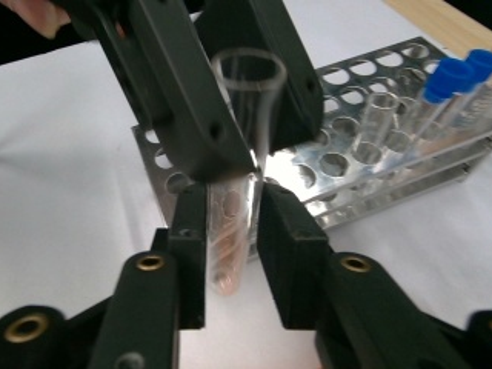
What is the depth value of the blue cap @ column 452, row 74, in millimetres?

Approximately 165 millimetres.

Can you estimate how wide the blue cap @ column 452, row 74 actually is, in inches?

Approximately 0.6 inches.

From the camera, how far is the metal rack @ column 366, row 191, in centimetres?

Approximately 22.9 centimetres.

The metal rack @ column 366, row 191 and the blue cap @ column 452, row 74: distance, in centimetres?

Approximately 8.8 centimetres.

